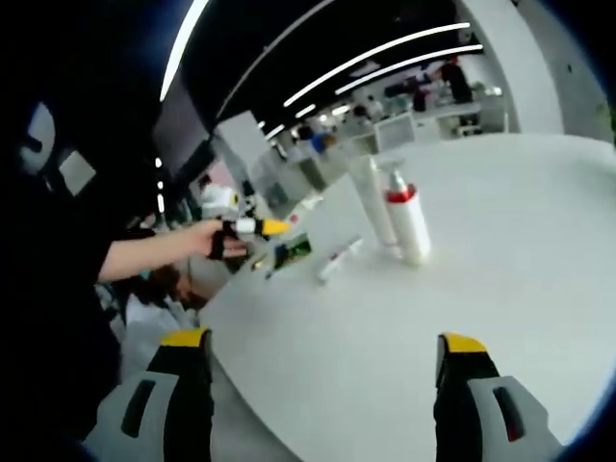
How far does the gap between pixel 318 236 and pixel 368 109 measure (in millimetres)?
5239

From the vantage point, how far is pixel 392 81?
3.631 metres

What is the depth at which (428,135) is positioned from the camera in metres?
1.838

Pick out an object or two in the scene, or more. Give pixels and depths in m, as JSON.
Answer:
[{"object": "small white tube", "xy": [337, 260], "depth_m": 0.389}, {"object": "packet", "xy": [289, 252], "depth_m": 0.570}]

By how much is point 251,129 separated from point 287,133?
112.7 cm

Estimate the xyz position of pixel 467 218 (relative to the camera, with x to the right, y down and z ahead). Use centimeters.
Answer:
(28.8, -4.4, 32.7)

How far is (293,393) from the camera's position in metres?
0.220

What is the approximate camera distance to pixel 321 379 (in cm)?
22.3

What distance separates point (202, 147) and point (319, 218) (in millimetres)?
505

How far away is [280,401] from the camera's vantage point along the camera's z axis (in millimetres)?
213

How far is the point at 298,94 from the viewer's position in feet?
15.011

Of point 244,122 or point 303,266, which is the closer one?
point 303,266

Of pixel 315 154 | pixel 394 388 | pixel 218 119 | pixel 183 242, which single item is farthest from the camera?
pixel 218 119

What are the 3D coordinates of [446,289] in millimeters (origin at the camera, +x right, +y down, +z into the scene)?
(176, 69, 243)

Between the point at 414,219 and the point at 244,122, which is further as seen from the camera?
the point at 244,122

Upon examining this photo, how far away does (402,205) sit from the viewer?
25.4 centimetres

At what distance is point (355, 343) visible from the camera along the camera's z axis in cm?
25.1

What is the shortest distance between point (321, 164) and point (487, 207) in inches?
113.52
